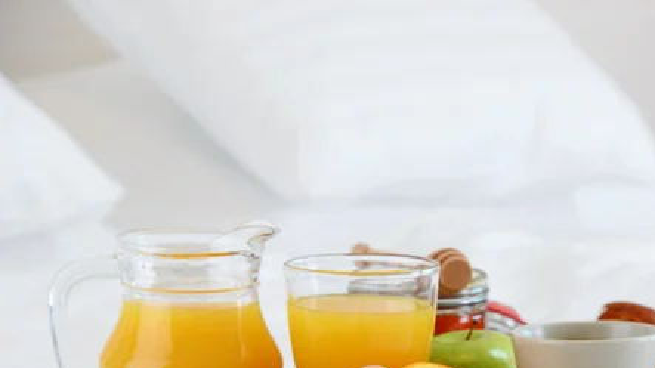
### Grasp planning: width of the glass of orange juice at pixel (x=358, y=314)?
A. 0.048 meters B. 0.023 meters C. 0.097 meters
C. 0.097 meters

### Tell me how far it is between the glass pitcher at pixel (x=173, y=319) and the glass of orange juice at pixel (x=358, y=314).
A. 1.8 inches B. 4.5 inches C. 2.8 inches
B. 4.5 inches

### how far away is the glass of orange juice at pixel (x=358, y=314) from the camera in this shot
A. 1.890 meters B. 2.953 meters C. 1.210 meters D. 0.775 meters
C. 1.210 meters

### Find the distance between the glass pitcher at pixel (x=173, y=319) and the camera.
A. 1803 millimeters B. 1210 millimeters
B. 1210 millimeters

